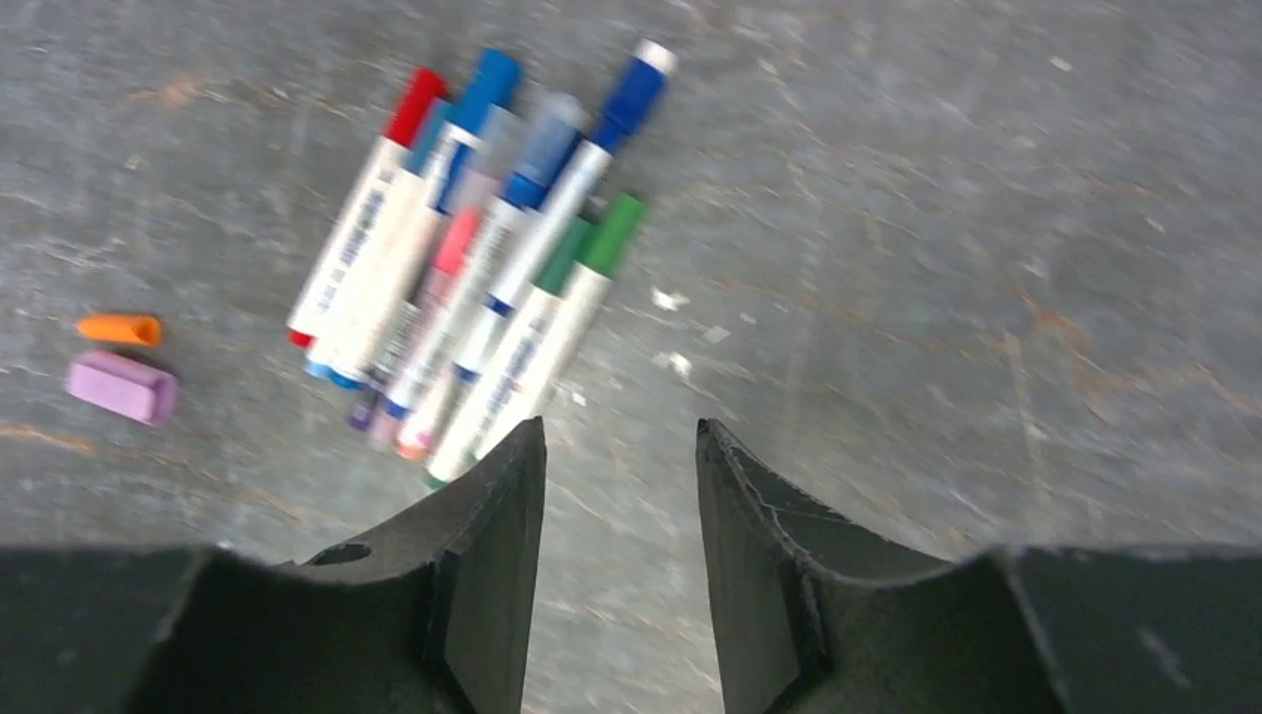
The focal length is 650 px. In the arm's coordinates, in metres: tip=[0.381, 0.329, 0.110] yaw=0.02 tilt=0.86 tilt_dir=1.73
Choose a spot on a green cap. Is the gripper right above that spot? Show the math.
Green cap: pixel (624, 214)
Going straight down, the gripper lands at: (665, 393)
Offset right in the image ≈ -0.014 m
Offset up in the image ≈ 0.066 m
Image right, in the arm's axes = (cos(yaw), sin(yaw)) = (cos(0.02), sin(0.02)) = (1.000, 0.020)
Image up, in the arm's axes = (-sin(yaw), cos(yaw)) = (-0.020, 1.000)
Move = offset right × image right + offset up × image up = -0.014 × (1.000, 0.020) + 0.066 × (-0.020, 1.000) = (-0.015, 0.066) m
New position = tip + move = (0.381, 0.329) + (-0.015, 0.066) = (0.366, 0.395) m
Length of the move = √((-0.015)² + 0.066²) = 0.068 m
Lined up (within 0.02 m)? 0.068 ≥ 0.02, so no
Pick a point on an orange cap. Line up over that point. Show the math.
Orange cap: pixel (112, 327)
Going straight down, the gripper lands at: (665, 393)
Offset right in the image ≈ -0.242 m
Offset up in the image ≈ 0.025 m
Image right, in the arm's axes = (cos(yaw), sin(yaw)) = (cos(0.02), sin(0.02)) = (1.000, 0.020)
Image up, in the arm's axes = (-sin(yaw), cos(yaw)) = (-0.020, 1.000)
Move = offset right × image right + offset up × image up = -0.242 × (1.000, 0.020) + 0.025 × (-0.020, 1.000) = (-0.242, 0.020) m
New position = tip + move = (0.381, 0.329) + (-0.242, 0.020) = (0.139, 0.349) m
Length of the move = √((-0.242)² + 0.020²) = 0.243 m
Already lined up (within 0.02 m)? 0.243 ≥ 0.02, so no
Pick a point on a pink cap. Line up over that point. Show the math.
Pink cap: pixel (116, 383)
Going straight down, the gripper lands at: (665, 393)
Offset right in the image ≈ -0.233 m
Offset up in the image ≈ 0.002 m
Image right, in the arm's axes = (cos(yaw), sin(yaw)) = (cos(0.02), sin(0.02)) = (1.000, 0.020)
Image up, in the arm's axes = (-sin(yaw), cos(yaw)) = (-0.020, 1.000)
Move = offset right × image right + offset up × image up = -0.233 × (1.000, 0.020) + 0.002 × (-0.020, 1.000) = (-0.233, -0.003) m
New position = tip + move = (0.381, 0.329) + (-0.233, -0.003) = (0.148, 0.326) m
Length of the move = √((-0.233)² + (-0.003)²) = 0.233 m
Already lined up (within 0.02 m)? 0.233 ≥ 0.02, so no
